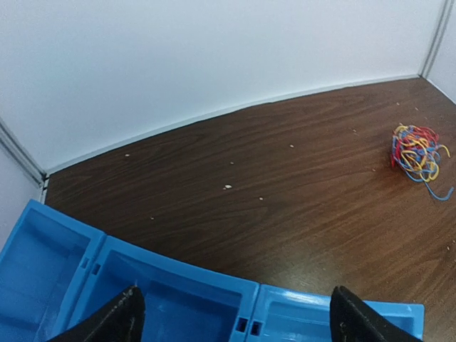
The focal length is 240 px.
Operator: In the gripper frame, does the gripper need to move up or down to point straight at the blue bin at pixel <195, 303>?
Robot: down
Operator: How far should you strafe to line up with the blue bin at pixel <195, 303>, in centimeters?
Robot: left 5.0 centimeters
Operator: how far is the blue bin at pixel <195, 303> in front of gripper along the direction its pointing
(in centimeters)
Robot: 11.7 centimeters
